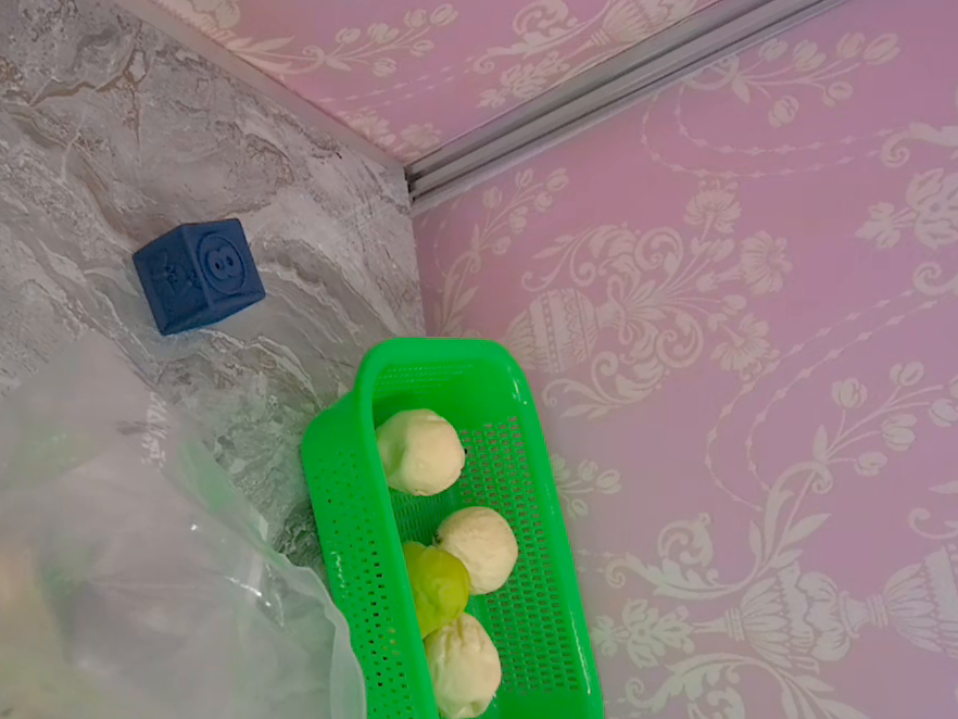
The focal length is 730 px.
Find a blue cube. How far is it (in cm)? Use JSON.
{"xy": [201, 282], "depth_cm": 45.6}
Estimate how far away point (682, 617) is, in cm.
65.1
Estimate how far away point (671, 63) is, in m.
0.671
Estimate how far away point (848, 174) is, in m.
0.594
